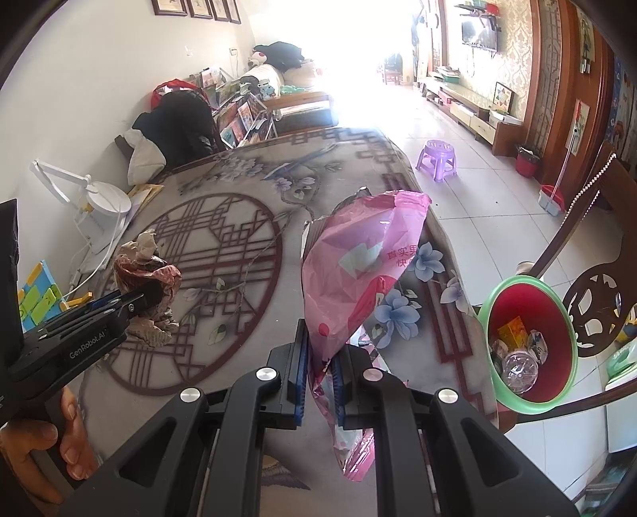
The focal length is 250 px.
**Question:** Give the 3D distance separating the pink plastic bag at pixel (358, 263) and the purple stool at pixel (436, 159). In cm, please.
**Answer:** 179.3cm

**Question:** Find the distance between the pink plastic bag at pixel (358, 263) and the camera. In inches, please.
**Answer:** 3.5in

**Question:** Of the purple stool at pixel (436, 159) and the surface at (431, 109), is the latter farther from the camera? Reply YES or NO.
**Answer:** YES

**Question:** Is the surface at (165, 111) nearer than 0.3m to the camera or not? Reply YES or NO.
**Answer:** NO

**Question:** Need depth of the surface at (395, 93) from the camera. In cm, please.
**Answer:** 307.0cm

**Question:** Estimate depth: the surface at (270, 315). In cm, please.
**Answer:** 29.7cm

